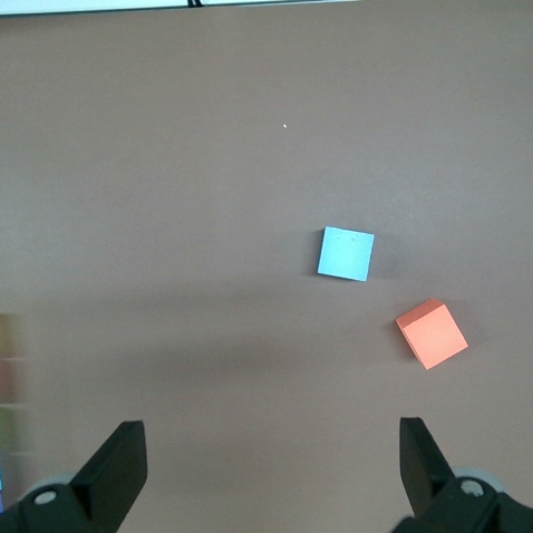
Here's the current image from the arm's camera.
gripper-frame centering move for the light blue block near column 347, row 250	0.071 metres right; 0.040 metres up
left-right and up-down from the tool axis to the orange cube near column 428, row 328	0.173 metres right; 0.057 metres down
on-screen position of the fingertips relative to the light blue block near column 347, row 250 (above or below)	below
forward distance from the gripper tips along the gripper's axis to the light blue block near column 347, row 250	0.379 metres
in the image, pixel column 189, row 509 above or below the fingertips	below
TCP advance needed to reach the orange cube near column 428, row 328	0.369 metres
